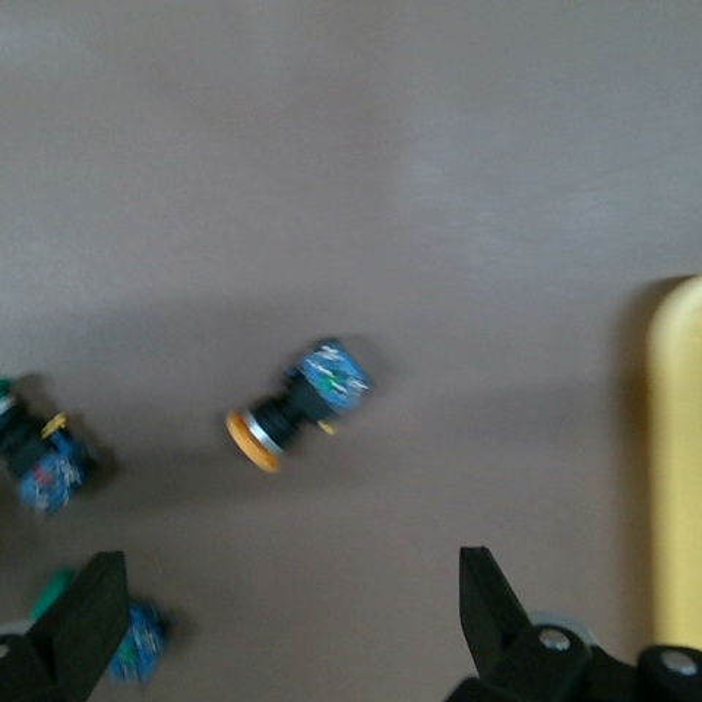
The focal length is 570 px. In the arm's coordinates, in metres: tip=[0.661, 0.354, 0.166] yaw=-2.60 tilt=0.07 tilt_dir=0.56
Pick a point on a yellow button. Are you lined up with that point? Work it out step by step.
Yellow button: at (299, 398)
Going straight down, the gripper lands at: (329, 423)
Offset right in the image ≈ -0.016 m
Offset up in the image ≈ 0.019 m
Image right, in the arm's axes = (cos(yaw), sin(yaw)) = (cos(-2.60), sin(-2.60)) = (-0.857, -0.516)
Image up, in the arm's axes = (-sin(yaw), cos(yaw)) = (0.516, -0.857)
Move = offset right × image right + offset up × image up = -0.016 × (-0.857, -0.516) + 0.019 × (0.516, -0.857) = (0.024, -0.008) m
New position = tip + move = (0.661, 0.354) + (0.024, -0.008) = (0.685, 0.346) m
Length of the move = √(0.024² + (-0.008)²) = 0.025 m
Lined up (within 0.02 m)? 0.025 ≥ 0.02, so no
